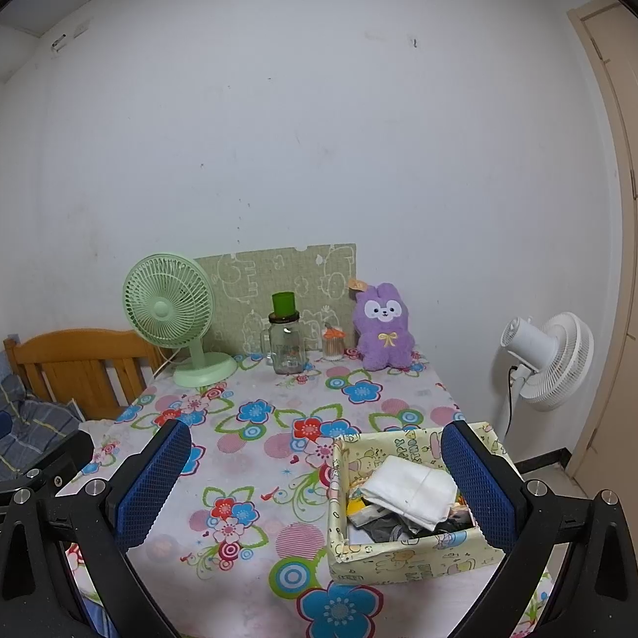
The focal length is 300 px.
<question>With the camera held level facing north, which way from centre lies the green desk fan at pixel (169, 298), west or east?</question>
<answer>West.</answer>
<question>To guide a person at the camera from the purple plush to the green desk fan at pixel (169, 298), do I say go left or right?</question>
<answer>Left.</answer>
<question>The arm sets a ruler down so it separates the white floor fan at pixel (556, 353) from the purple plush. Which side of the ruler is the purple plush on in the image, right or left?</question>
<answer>Left.</answer>
